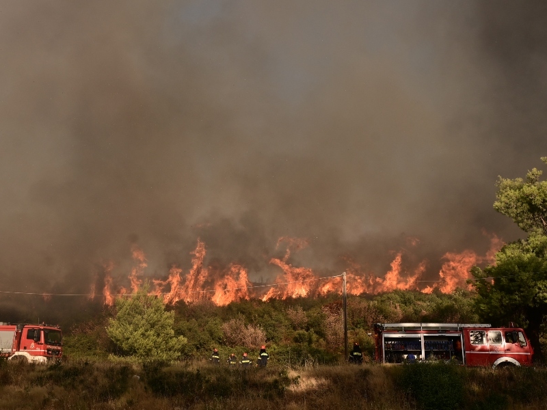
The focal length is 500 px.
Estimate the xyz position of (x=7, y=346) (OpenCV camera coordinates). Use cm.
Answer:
(-1629, 863, 3023)

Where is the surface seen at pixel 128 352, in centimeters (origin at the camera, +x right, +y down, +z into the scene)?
(-1629, 1652, 5564)

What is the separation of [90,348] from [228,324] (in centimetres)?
1767

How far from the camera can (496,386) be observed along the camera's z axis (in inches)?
811

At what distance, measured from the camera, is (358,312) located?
70.1 metres

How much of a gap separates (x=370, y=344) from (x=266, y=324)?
2084 cm

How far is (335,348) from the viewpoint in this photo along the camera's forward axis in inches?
2250

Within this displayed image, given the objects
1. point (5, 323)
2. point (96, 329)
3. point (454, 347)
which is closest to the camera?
point (454, 347)

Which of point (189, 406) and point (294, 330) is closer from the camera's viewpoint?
point (189, 406)

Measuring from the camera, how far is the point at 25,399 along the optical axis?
1846 centimetres

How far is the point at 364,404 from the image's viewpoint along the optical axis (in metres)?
18.9

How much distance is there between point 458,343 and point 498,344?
1864 mm

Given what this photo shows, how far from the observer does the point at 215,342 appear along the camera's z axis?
210ft

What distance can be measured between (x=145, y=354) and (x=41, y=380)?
3566 centimetres

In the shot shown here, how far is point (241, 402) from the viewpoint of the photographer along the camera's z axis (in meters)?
18.7

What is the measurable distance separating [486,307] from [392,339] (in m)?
10.5

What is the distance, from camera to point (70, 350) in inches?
2348

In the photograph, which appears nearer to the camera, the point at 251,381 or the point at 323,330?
the point at 251,381

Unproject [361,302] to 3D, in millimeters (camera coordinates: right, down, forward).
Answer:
(12955, 14396, 73913)

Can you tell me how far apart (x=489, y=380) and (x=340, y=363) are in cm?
900

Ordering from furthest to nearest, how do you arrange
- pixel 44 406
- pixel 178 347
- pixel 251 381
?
pixel 178 347 → pixel 251 381 → pixel 44 406

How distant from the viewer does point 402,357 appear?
2657 cm

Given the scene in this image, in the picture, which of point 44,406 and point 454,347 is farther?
point 454,347
